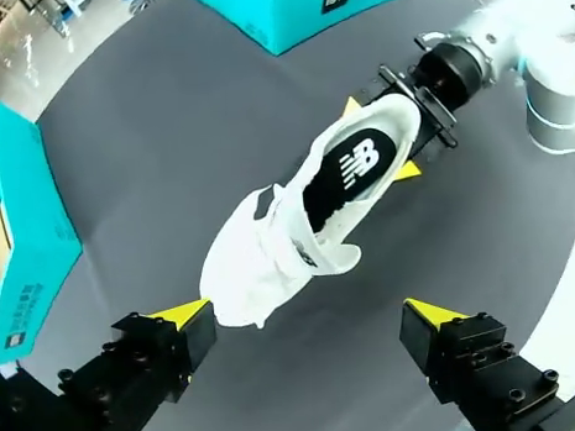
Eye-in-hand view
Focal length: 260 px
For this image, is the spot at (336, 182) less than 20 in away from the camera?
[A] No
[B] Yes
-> B
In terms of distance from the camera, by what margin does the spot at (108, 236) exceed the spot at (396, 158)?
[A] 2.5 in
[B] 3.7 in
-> A
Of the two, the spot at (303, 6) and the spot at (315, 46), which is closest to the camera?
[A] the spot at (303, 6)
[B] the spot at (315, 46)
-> A
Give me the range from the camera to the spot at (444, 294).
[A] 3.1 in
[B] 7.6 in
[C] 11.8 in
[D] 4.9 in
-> C
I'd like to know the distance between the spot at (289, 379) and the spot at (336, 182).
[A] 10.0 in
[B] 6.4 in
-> A
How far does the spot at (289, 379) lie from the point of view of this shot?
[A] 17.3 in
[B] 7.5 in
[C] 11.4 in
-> C
